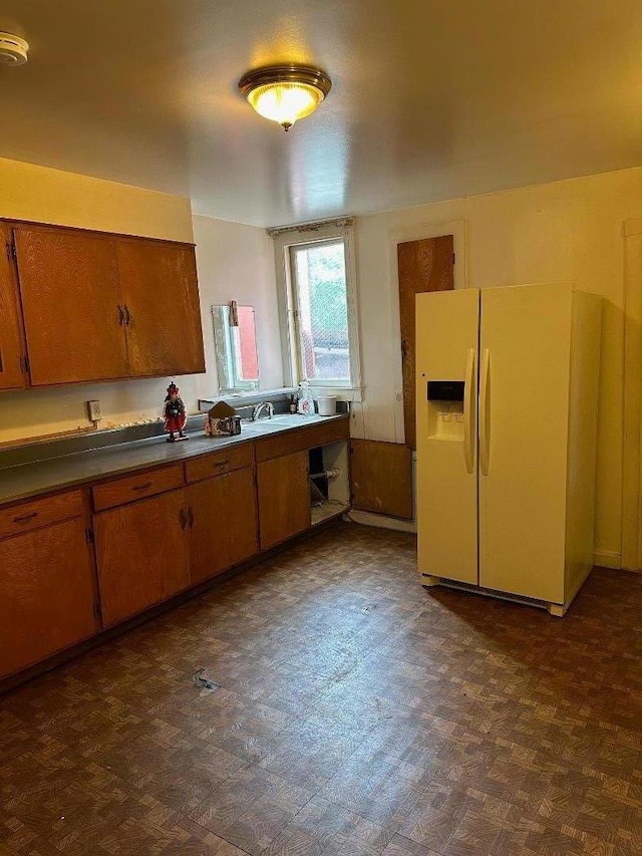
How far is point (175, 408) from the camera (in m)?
3.725
